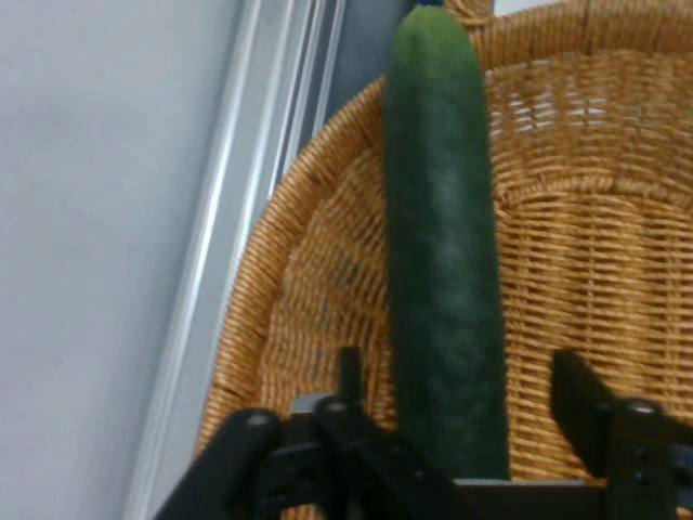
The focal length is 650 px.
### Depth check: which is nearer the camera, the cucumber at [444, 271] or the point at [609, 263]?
The cucumber at [444, 271]

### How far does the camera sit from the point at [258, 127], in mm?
474mm

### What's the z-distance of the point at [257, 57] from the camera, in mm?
498mm

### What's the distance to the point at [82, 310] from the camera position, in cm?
39.4cm

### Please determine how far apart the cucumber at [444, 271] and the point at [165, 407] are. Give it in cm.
28.1cm

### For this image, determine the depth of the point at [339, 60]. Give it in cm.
53.3cm

